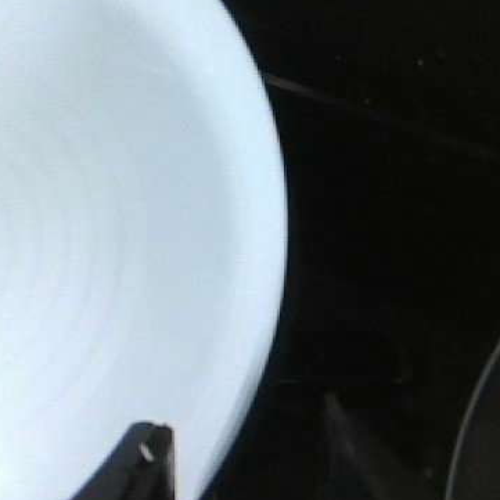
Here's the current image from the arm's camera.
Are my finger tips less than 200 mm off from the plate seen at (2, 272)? Yes.
